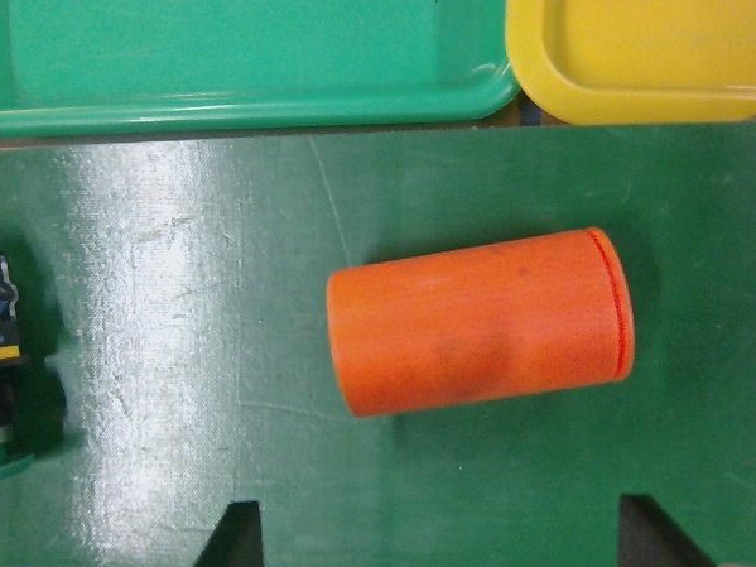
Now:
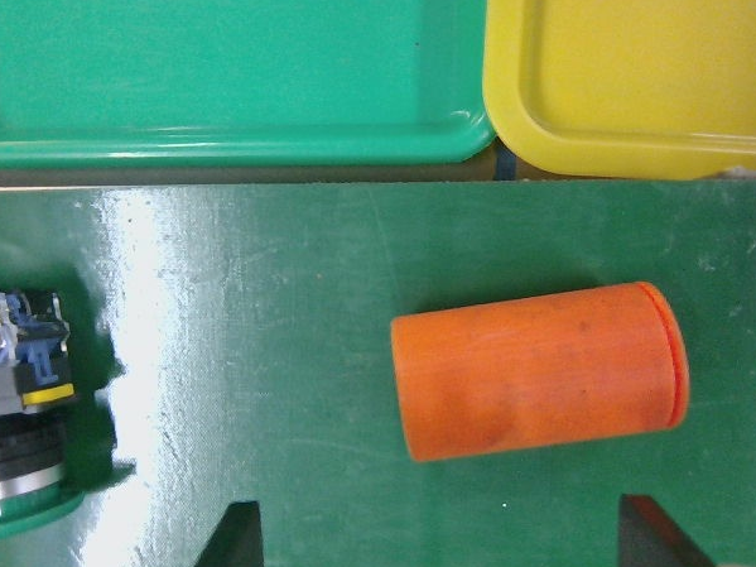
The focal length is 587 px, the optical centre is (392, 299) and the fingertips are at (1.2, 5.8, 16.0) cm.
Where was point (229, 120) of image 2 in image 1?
[245, 84]
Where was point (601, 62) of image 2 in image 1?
[629, 13]
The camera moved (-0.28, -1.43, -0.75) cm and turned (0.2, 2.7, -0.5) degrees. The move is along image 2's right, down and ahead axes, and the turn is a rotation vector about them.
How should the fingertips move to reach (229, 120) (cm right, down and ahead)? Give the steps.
In image 1: (245, 84)
Lens distortion: small
Without the rotation = (245, 84) rotated by (-0.2, -2.7, 0.5) degrees = (217, 82)
Parallax in y = 82 - 120 = -38 px
Pixels from centre = 82 - 299 = -217 px
Depth = (focal length * move down - pixels from centre * move ahead) / parallax = (587 * (-1.43) - (-217) * (-0.75)) / (-38) = (-839.41 - 162.75) / (-38) = -1002.16 / (-38) = 26.4 cm
Right of the camera = (x - centre x) * depth / focal length = (229 - 392) * 26.4 / 587 = -7.3 cm
Down from the camera = (y - centre y) * depth / focal length = (120 - 299) * 26.4 / 587 = -8.1 cm
From the fingertips = (right, down, depth) - fingertips = (-7.3, -8.1, 26.4) - (1.2, 5.8, 16.0) = (-8.5, -13.9, 10.4) cm
Would closing now pinch that exact spot? no
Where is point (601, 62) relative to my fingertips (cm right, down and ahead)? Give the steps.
In image 1: (629, 13)
Lens distortion: small
Without the rotation = (629, 13) rotated by (-0.2, -2.7, 0.5) degrees = (599, 22)
Parallax in y = 22 - 62 = -40 px
Pixels from centre = 22 - 299 = -277 px
Depth = (focal length * move down - pixels from centre * move ahead) / parallax = (587 * (-1.43) - (-277) * (-0.75)) / (-40) = (-839.41 - 207.75) / (-40) = -1047.16 / (-40) = 26.2 cm
Right of the camera = (x - centre x) * depth / focal length = (601 - 392) * 26.2 / 587 = 9.3 cm
Down from the camera = (y - centre y) * depth / focal length = (62 - 299) * 26.2 / 587 = -10.6 cm
From the fingertips = (right, down, depth) - fingertips = (9.3, -10.6, 26.2) - (1.2, 5.8, 16.0) = (8.1, -16.4, 10.2) cm
Would closing now pinch that exact spot? no
